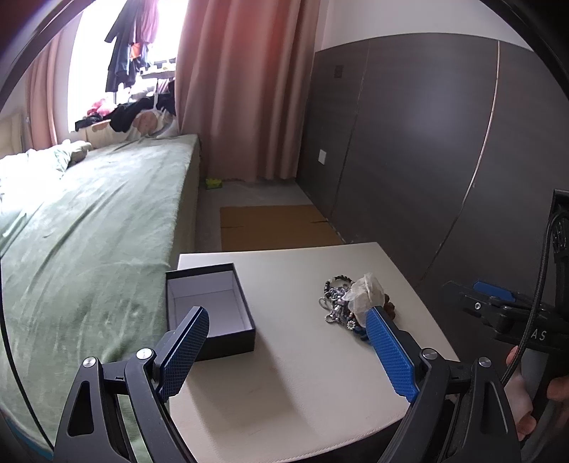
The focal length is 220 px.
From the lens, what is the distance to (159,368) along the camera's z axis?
6.2 centimetres

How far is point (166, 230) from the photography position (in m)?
0.438

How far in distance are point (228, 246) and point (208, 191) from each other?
655 millimetres

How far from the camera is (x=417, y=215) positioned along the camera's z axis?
0.695 meters

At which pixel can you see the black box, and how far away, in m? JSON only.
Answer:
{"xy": [208, 303], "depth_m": 0.303}

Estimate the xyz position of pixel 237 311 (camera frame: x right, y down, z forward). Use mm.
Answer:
(-71, 92, 300)

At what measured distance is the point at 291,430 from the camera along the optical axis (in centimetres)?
18.0

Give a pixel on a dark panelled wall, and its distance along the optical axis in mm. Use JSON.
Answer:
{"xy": [420, 150], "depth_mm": 629}

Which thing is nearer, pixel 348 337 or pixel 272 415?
pixel 272 415

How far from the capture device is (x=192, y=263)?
0.363 m

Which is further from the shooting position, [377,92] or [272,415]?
[377,92]

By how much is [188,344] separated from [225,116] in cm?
155.8

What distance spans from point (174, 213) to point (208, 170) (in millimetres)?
1158

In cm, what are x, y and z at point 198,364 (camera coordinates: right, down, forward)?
(-10.8, 14.5, 22.8)

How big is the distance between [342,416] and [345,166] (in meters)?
1.135

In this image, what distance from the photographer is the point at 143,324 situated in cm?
25.3

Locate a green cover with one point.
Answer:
(85,228)

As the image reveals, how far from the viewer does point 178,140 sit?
110.1 cm

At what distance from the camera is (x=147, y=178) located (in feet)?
2.124

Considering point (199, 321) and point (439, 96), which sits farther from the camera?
point (439, 96)
